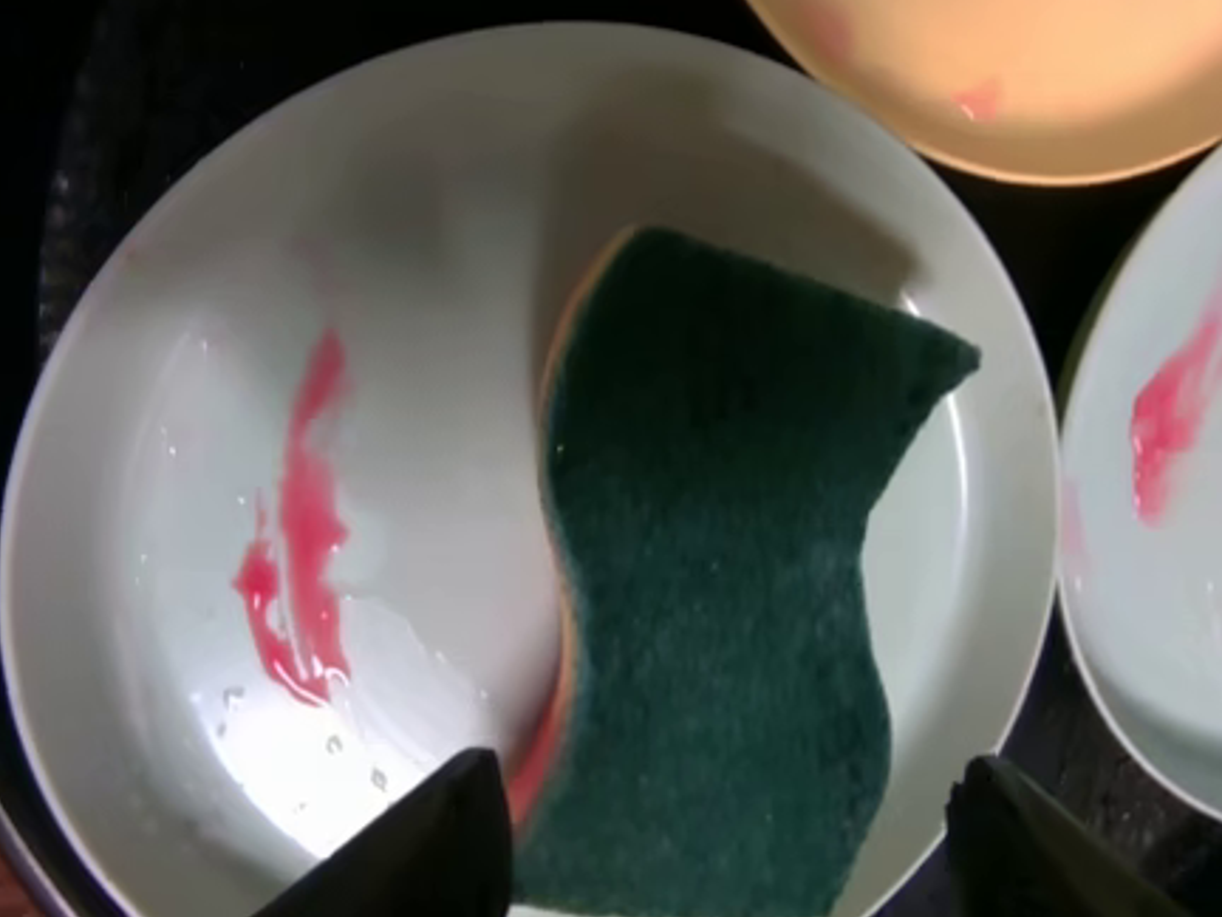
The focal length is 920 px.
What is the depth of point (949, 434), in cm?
19.9
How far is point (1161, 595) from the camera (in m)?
0.23
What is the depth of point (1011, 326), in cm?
18.2
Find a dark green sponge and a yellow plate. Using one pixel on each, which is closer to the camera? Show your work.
Dark green sponge: at (745, 389), depth ≈ 14.9 cm
Yellow plate: at (1053, 75), depth ≈ 18.8 cm
Comparison: 14.9 < 18.8
Closer to the camera: dark green sponge
